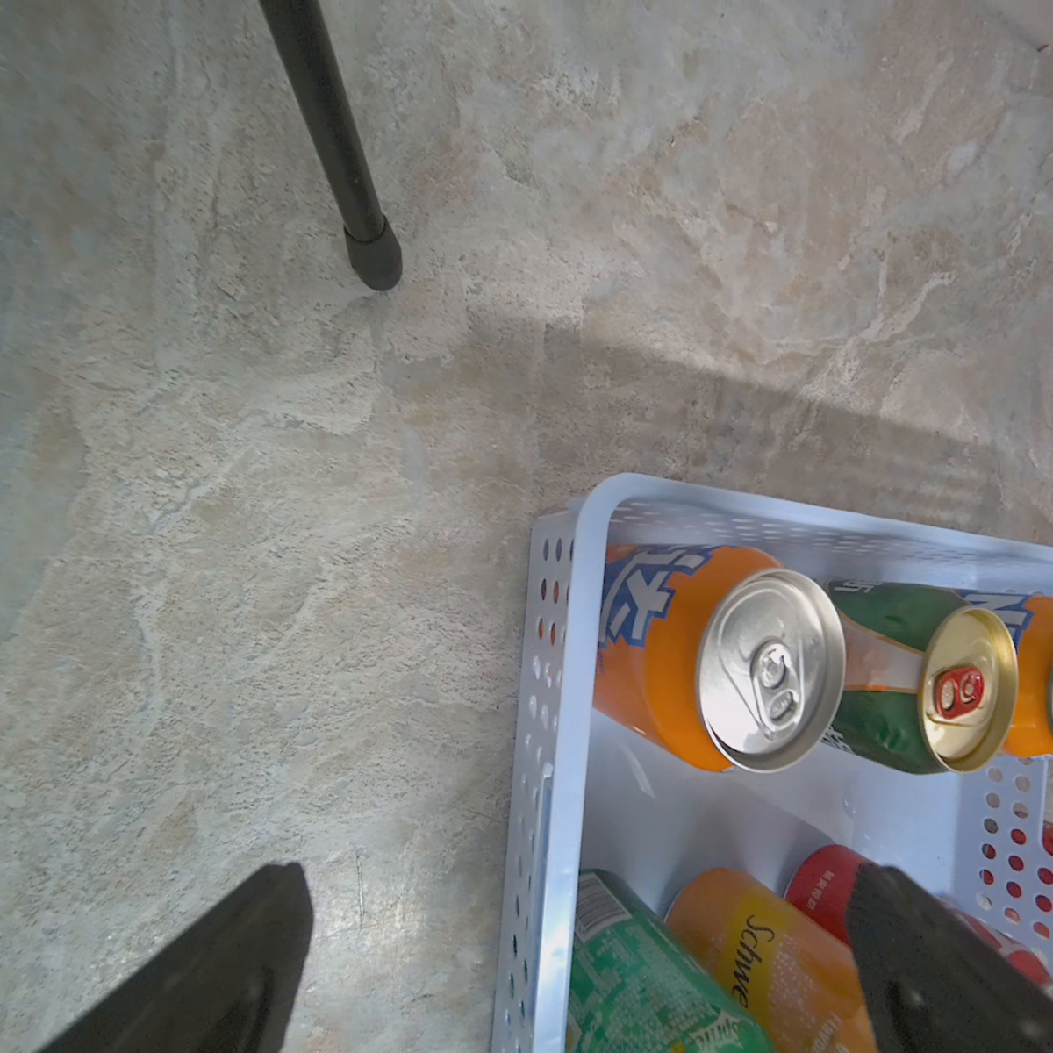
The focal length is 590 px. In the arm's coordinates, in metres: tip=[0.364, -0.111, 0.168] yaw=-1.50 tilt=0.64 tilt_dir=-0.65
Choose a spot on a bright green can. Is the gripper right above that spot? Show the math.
Bright green can: pixel (648, 1003)
Going straight down, the gripper lands at: (409, 689)
Offset right in the image ~ 0.060 m
Offset up in the image ~ -0.084 m
Image right, in the arm's axes = (cos(yaw), sin(yaw)) = (cos(-1.50), sin(-1.50)) = (0.071, -0.997)
Image up, in the arm's axes = (-sin(yaw), cos(yaw)) = (0.997, 0.071)
Move = offset right * image right + offset up * image up = 0.060 * (0.071, -0.997) + (-0.084) * (0.997, 0.071) = (-0.079, -0.066) m
Target = tip + move = (0.364, -0.111) + (-0.079, -0.066) = (0.285, -0.177) m
Distance to move = sqrt((-0.079)**2 + (-0.066)**2) = 0.103 m
Lined up (within 0.02 m)? 0.103 >= 0.02, so no
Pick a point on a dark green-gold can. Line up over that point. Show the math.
Dark green-gold can: pixel (924, 718)
Going straight down, the gripper lands at: (409, 689)
Offset right in the image ~ 0.145 m
Offset up in the image ~ -0.001 m
Image right, in the arm's axes = (cos(yaw), sin(yaw)) = (cos(-1.50), sin(-1.50)) = (0.071, -0.997)
Image up, in the arm's axes = (-sin(yaw), cos(yaw)) = (0.997, 0.071)
Move = offset right * image right + offset up * image up = 0.145 * (0.071, -0.997) + (-0.001) * (0.997, 0.071) = (0.009, -0.145) m
Target = tip + move = (0.364, -0.111) + (0.009, -0.145) = (0.373, -0.256) m
Distance to move = sqrt(0.009**2 + (-0.145)**2) = 0.145 m
Already lined up (within 0.02 m)? 0.145 >= 0.02, so no
